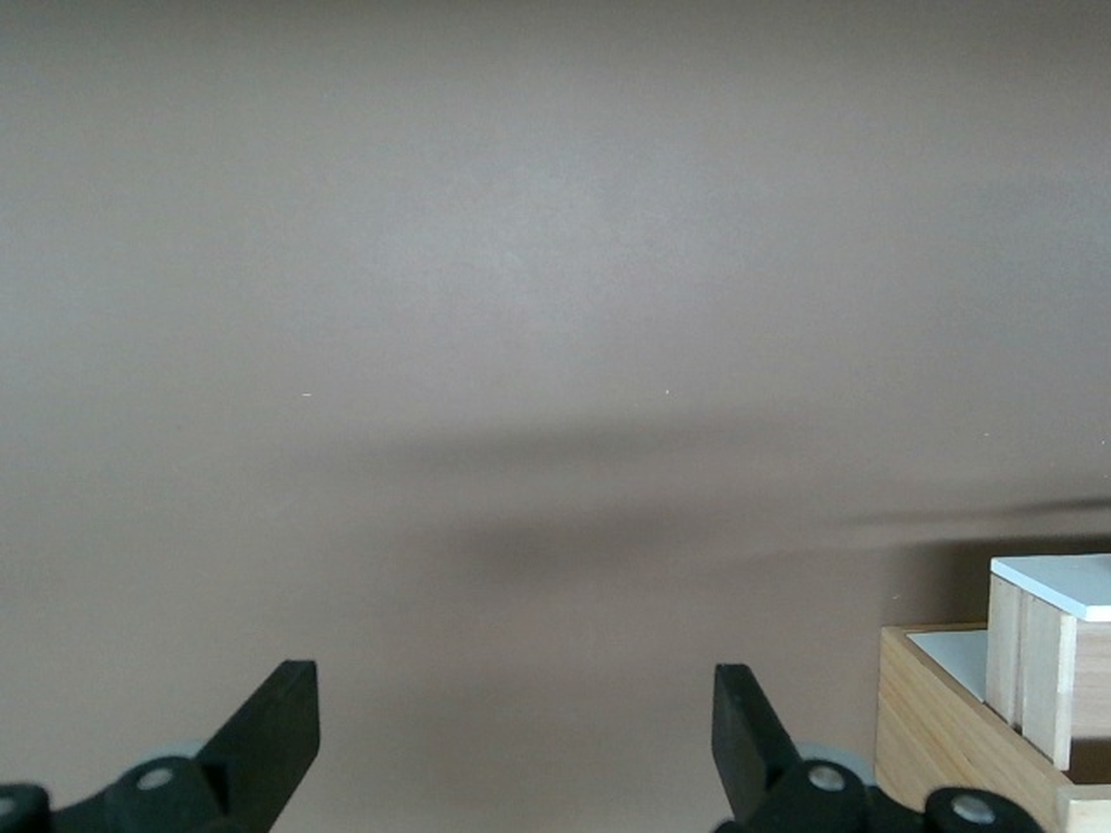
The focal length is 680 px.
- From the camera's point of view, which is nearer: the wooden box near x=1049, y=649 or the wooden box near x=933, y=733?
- The wooden box near x=1049, y=649 sits closer.
